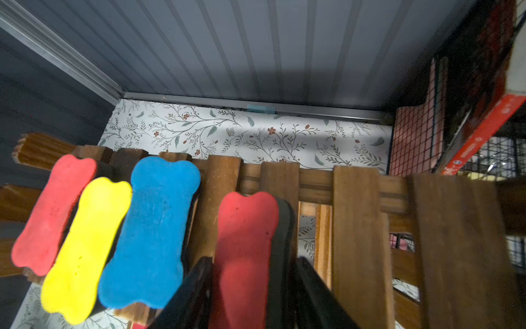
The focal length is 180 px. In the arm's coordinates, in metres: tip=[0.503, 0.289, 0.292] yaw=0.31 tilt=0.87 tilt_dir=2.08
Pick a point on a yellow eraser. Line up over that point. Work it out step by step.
Yellow eraser: at (74, 275)
Going straight down, the gripper lands at: (255, 266)
Error right in the picture ≈ -0.101 m
Error up in the picture ≈ -0.007 m
Picture right, in the arm's axes = (cos(yaw), sin(yaw)) = (cos(0.31), sin(0.31)) = (0.952, 0.305)
Picture up, in the arm's axes = (-sin(yaw), cos(yaw)) = (-0.305, 0.952)
Move = error right × picture right + error up × picture up = -0.101 × (0.952, 0.305) + (-0.007) × (-0.305, 0.952) = (-0.094, -0.037) m
Target = tip + move = (0.503, 0.289) + (-0.094, -0.037) = (0.409, 0.252) m
Distance to move = √((-0.094)² + (-0.037)²) = 0.101 m
Lined up to begin with (within 0.02 m)? 0.101 ≥ 0.02, so no
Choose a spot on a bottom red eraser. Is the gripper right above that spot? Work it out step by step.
Bottom red eraser: at (249, 215)
Going straight down, the gripper lands at: (255, 266)
Error right in the picture ≈ -0.001 m
Error up in the picture ≈ 0.023 m
Picture right, in the arm's axes = (cos(yaw), sin(yaw)) = (cos(0.31), sin(0.31)) = (0.952, 0.305)
Picture up, in the arm's axes = (-sin(yaw), cos(yaw)) = (-0.305, 0.952)
Move = error right × picture right + error up × picture up = -0.001 × (0.952, 0.305) + 0.023 × (-0.305, 0.952) = (-0.008, 0.022) m
Target = tip + move = (0.503, 0.289) + (-0.008, 0.022) = (0.495, 0.311) m
Distance to move = √((-0.008)² + 0.022²) = 0.023 m
Lined up (within 0.02 m)? 0.023 ≥ 0.02, so no
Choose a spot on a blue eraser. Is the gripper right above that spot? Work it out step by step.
Blue eraser: at (141, 277)
Going straight down, the gripper lands at: (255, 266)
Error right in the picture ≈ -0.055 m
Error up in the picture ≈ -0.004 m
Picture right, in the arm's axes = (cos(yaw), sin(yaw)) = (cos(0.31), sin(0.31)) = (0.952, 0.305)
Picture up, in the arm's axes = (-sin(yaw), cos(yaw)) = (-0.305, 0.952)
Move = error right × picture right + error up × picture up = -0.055 × (0.952, 0.305) + (-0.004) × (-0.305, 0.952) = (-0.051, -0.021) m
Target = tip + move = (0.503, 0.289) + (-0.051, -0.021) = (0.452, 0.268) m
Distance to move = √((-0.051)² + (-0.021)²) = 0.055 m
Lined up (within 0.02 m)? 0.055 ≥ 0.02, so no
